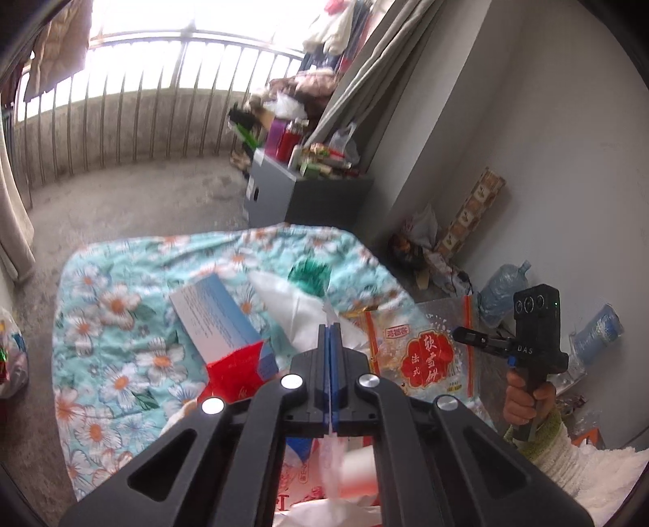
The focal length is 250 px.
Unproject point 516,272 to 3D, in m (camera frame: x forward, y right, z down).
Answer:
(1.238, 1.215, 0.001)

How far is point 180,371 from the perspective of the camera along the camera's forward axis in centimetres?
24.1

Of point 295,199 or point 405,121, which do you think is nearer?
point 295,199

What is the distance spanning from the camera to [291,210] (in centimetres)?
106.0

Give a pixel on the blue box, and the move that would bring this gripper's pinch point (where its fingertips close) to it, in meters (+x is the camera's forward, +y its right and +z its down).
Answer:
(219,320), offset (0.141, -0.124, 0.022)

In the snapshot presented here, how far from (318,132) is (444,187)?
3.366 ft

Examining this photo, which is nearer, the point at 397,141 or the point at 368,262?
the point at 368,262

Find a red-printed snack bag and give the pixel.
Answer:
(422,357)

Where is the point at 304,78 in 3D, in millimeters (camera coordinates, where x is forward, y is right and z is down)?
(1264, -137, -1267)

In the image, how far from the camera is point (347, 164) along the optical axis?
3.904 ft

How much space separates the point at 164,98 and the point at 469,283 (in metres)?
2.63

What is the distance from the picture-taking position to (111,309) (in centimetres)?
24.5

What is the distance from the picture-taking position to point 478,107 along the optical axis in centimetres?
112.3

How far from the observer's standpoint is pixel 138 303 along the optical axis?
0.27 meters

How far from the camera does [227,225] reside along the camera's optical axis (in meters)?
1.26

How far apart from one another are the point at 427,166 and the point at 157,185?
1736 mm

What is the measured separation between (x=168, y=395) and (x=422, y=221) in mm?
1650

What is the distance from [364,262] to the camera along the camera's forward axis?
50.1 cm

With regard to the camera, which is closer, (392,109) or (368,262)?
(368,262)
